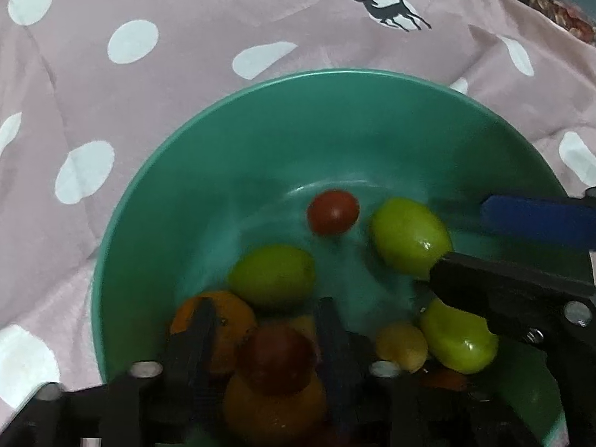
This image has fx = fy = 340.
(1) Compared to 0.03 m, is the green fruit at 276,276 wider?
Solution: yes
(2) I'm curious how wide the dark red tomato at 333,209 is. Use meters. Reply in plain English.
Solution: Something like 0.027 m.
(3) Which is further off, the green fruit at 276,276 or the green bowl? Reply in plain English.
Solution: The green bowl, it's more distant.
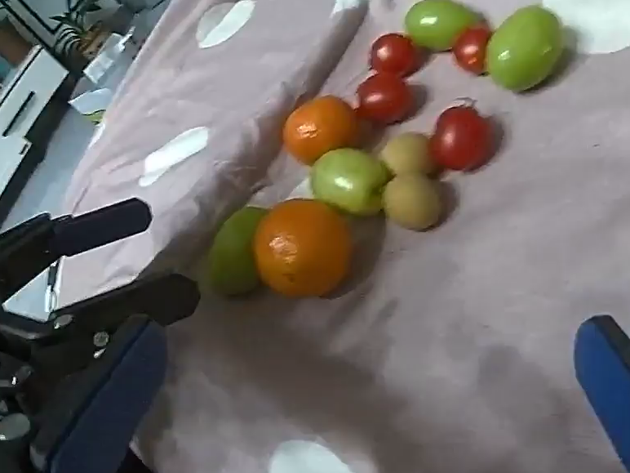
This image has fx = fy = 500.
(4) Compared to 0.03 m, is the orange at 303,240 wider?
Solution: yes
